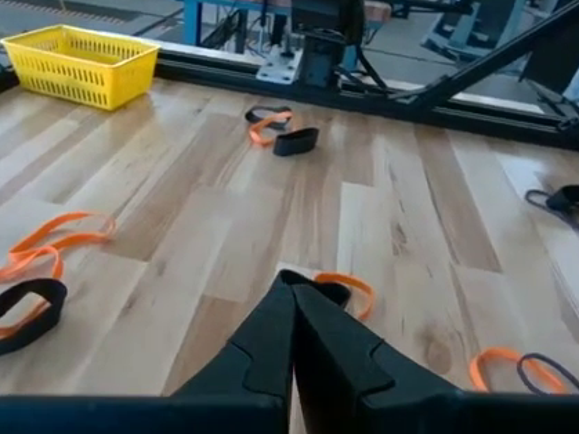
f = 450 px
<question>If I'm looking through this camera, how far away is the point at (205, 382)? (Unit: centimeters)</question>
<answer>The camera is 5.9 cm from the point at (205, 382).</answer>
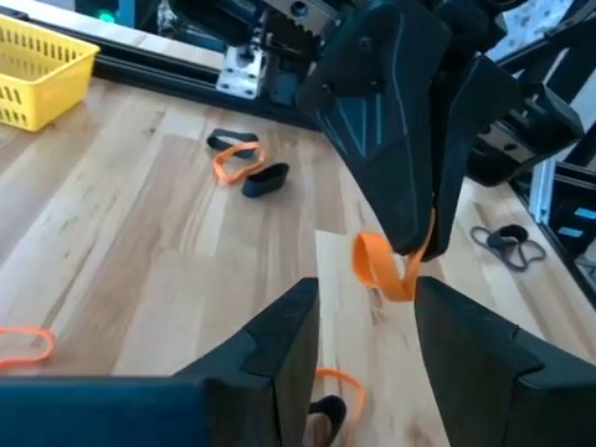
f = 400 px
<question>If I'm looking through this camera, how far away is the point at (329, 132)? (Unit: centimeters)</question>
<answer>The camera is 15.8 cm from the point at (329, 132).</answer>
